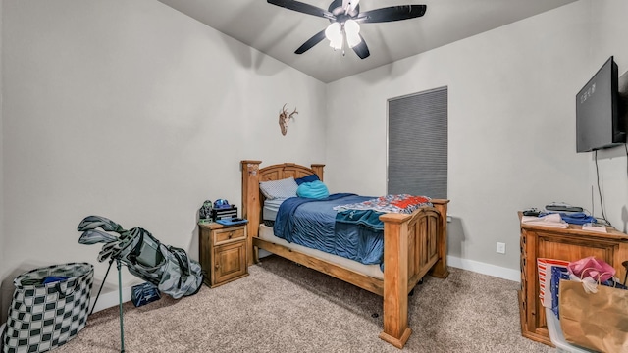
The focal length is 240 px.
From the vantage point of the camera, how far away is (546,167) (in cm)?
255

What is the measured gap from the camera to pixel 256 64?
11.1 ft

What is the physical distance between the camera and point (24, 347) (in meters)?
1.54

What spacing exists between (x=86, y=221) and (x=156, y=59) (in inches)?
68.9

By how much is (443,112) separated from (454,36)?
91 cm

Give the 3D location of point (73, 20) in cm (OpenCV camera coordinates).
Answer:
(-201, -130, 199)

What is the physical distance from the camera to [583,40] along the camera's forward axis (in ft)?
7.73

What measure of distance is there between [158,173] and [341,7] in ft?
7.72

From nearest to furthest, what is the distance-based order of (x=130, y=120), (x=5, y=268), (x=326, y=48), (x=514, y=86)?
(x=5, y=268)
(x=130, y=120)
(x=514, y=86)
(x=326, y=48)

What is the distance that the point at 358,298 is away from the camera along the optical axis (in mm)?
2301

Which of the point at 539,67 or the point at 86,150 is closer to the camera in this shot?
the point at 86,150

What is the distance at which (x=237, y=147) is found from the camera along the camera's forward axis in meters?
3.18

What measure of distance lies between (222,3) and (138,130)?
5.10ft

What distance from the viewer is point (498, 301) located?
227cm

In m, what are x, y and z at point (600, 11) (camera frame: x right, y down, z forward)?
(2.63, -1.52, 2.19)

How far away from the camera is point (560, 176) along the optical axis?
2.48m

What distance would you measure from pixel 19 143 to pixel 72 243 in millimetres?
854

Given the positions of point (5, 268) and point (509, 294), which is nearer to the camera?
point (5, 268)

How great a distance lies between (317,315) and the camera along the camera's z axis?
2053 mm

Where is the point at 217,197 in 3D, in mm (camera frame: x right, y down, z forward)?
(-1203, 263, 2973)

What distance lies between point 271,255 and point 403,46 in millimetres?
3455

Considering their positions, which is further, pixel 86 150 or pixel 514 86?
pixel 514 86

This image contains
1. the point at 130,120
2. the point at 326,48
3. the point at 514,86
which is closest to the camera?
the point at 130,120
